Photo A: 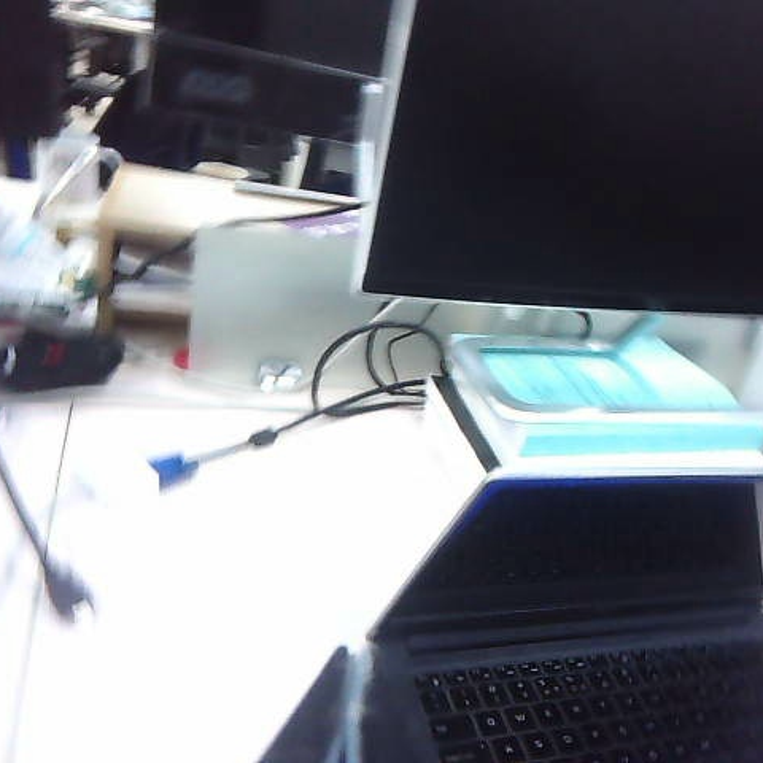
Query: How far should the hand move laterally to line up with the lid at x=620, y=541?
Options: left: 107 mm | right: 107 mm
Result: right: 107 mm
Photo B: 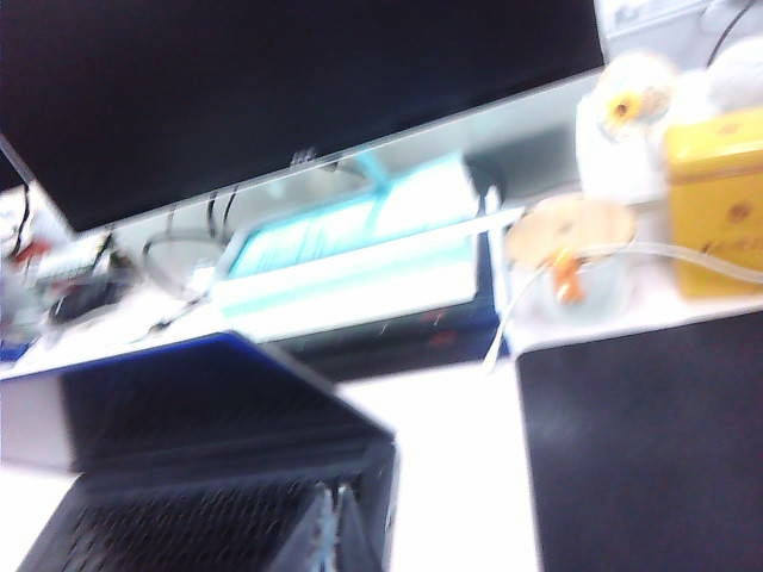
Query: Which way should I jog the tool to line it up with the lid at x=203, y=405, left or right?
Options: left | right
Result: left
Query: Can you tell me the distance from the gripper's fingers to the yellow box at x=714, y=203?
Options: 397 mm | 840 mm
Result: 397 mm
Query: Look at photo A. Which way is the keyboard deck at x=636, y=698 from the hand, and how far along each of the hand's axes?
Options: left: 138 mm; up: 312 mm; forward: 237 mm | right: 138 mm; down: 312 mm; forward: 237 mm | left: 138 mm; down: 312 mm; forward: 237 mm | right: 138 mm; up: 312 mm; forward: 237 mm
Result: right: 138 mm; down: 312 mm; forward: 237 mm
